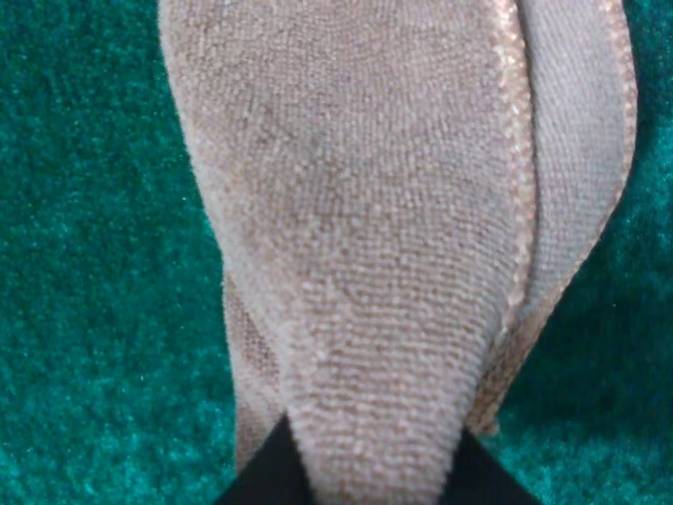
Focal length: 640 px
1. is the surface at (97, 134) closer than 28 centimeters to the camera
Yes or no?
yes
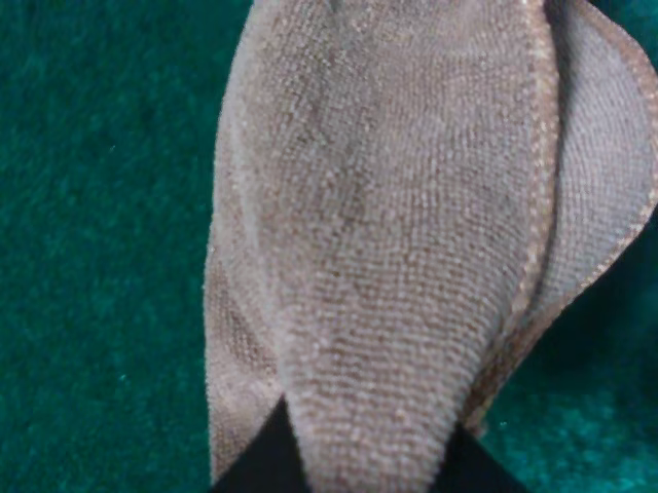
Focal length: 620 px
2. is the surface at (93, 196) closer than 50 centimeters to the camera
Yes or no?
yes
